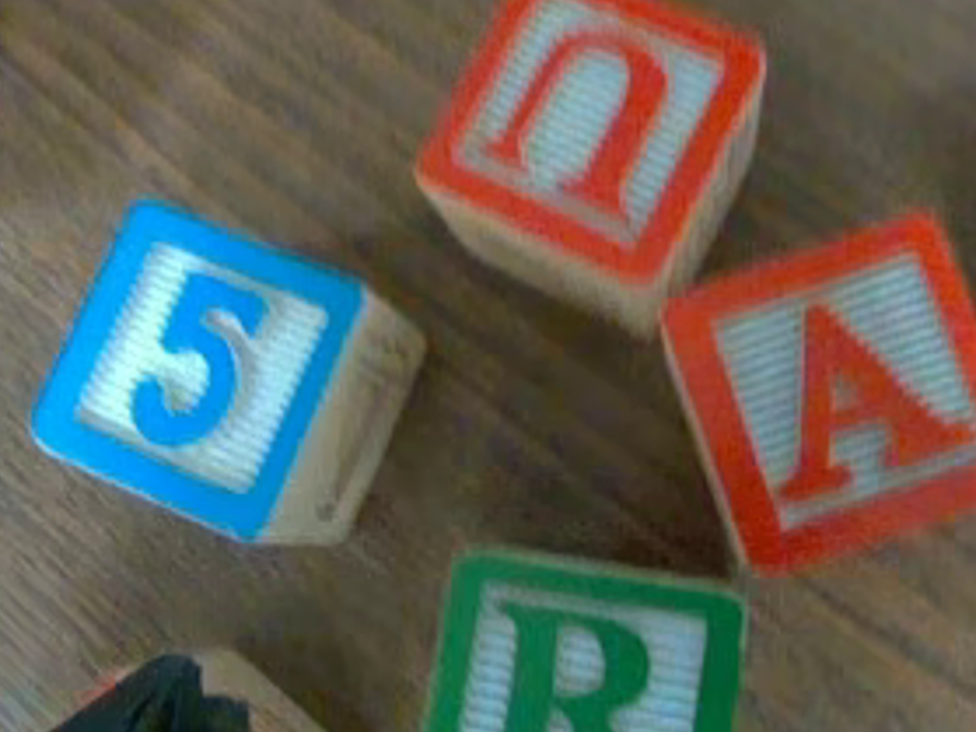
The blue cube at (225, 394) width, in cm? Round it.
4 cm

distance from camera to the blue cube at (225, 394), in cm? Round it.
12 cm

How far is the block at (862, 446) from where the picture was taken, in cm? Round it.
11 cm

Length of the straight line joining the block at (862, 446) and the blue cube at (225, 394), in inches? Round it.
3 in

